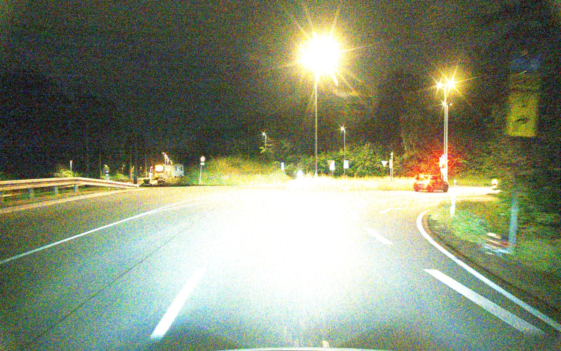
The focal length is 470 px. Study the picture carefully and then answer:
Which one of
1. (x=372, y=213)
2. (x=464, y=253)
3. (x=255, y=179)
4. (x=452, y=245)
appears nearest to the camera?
(x=464, y=253)

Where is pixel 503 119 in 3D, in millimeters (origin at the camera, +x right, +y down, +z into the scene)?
(4453, -1031, 9608)

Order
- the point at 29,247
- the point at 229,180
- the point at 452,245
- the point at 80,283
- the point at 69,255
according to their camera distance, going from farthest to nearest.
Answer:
the point at 229,180 > the point at 452,245 > the point at 29,247 > the point at 69,255 > the point at 80,283

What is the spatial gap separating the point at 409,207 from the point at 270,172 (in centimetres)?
3492

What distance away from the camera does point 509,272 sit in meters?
7.81

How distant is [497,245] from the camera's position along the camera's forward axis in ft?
33.2

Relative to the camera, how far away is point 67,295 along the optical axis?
5737 mm

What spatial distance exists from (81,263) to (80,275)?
94 centimetres

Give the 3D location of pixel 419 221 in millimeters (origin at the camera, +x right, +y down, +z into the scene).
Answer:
(4677, 1633, 16473)

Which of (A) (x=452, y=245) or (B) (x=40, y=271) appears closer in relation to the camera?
(B) (x=40, y=271)

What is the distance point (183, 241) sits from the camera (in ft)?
33.3

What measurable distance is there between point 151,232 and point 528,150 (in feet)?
34.6

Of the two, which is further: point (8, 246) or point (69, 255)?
point (8, 246)

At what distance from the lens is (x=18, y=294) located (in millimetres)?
5720

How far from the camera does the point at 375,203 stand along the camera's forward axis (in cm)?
2657

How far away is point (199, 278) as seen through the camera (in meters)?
6.73

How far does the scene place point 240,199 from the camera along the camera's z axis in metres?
24.4

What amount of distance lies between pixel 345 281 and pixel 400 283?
785 millimetres

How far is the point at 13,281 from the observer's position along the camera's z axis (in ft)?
20.8

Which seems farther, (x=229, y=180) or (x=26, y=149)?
(x=26, y=149)

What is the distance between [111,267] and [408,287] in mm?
4440

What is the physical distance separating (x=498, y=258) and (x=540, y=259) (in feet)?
3.24

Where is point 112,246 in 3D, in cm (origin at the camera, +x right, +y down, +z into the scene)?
(-338, 137, 921)
